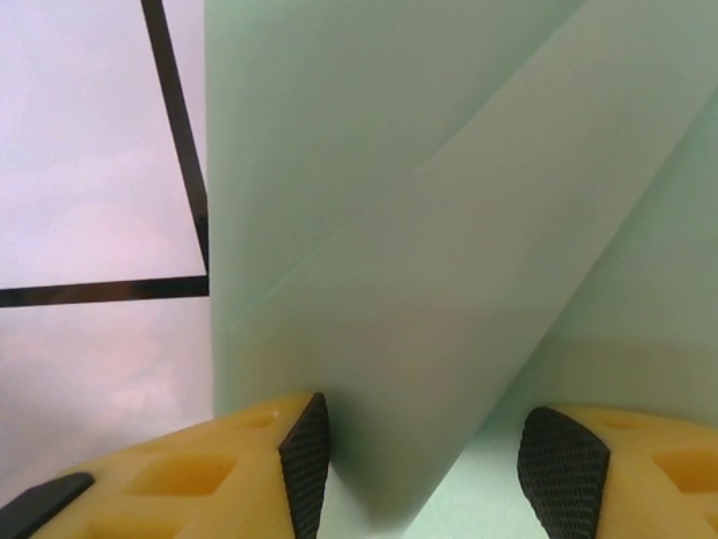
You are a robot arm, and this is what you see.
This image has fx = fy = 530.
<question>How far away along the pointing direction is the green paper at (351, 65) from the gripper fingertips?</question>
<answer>Roughly 0.6 centimetres.</answer>
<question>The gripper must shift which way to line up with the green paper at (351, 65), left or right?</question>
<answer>Left, as far as I can tell.</answer>
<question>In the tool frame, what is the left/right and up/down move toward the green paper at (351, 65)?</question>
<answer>It's 1.3 centimetres left and 5.9 centimetres up.</answer>
